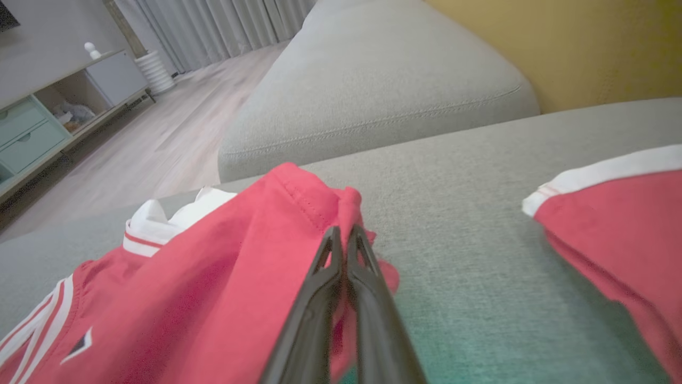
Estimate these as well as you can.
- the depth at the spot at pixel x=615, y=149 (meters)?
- 0.19 meters
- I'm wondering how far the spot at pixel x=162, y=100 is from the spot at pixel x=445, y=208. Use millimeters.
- 3046 millimeters
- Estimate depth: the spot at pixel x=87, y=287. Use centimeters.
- 20 centimeters
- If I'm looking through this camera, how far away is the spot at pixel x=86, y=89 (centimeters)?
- 191 centimeters
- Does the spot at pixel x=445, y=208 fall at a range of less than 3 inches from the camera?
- no
